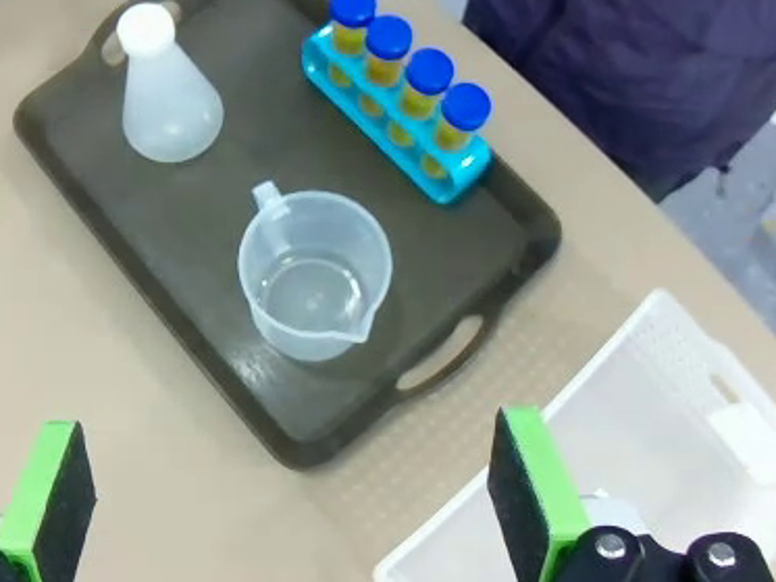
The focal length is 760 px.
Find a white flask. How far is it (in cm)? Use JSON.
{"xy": [169, 109], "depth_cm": 55.9}
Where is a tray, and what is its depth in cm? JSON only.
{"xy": [169, 223], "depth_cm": 59.9}
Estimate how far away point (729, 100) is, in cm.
59.3
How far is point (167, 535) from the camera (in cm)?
51.4
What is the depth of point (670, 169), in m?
0.716
